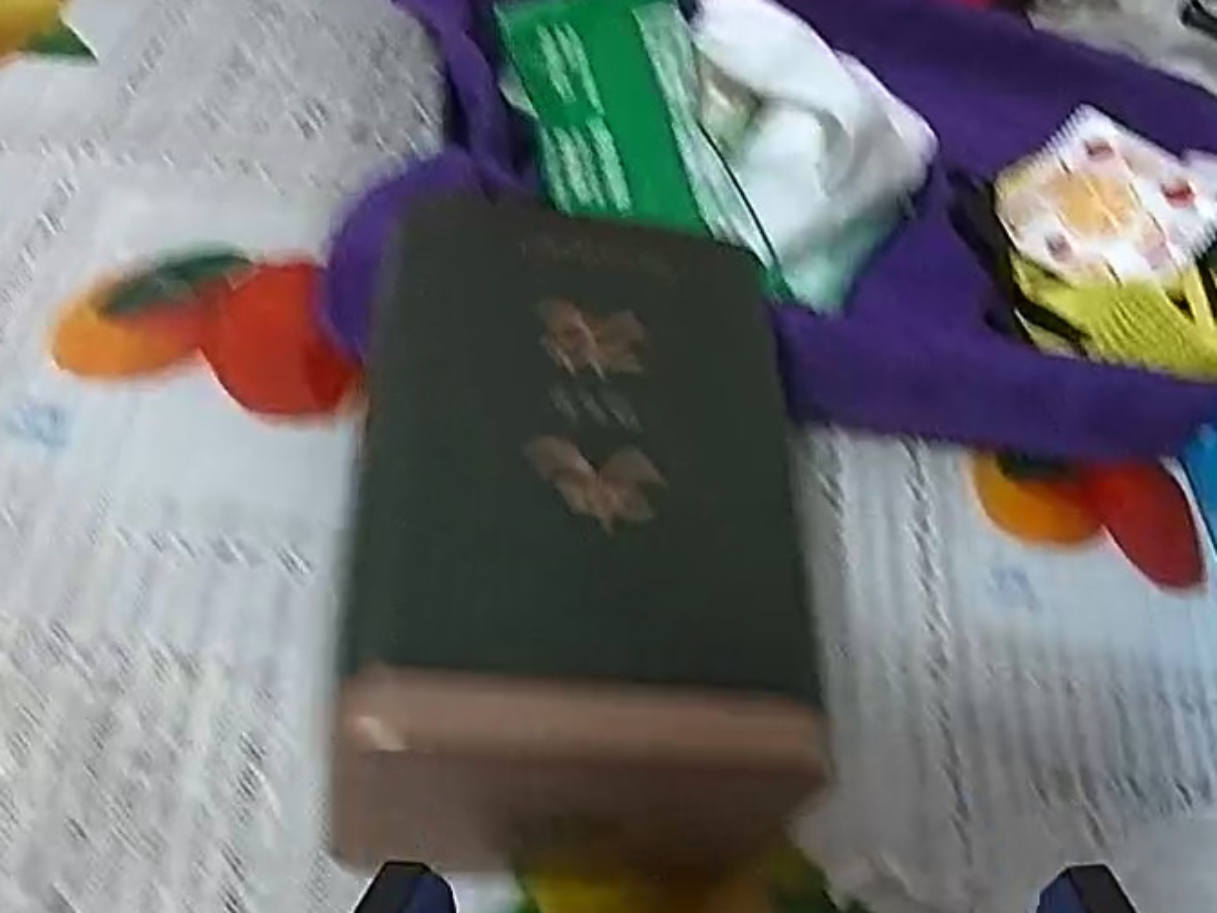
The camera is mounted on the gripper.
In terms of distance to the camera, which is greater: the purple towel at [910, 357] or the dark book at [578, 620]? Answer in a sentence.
The purple towel is more distant.
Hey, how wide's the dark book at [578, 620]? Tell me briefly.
Looks like 2.9in.
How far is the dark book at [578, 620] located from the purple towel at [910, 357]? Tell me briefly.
Around 5.4in.
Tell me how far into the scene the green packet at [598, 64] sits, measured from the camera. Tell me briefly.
Around 11.6in.
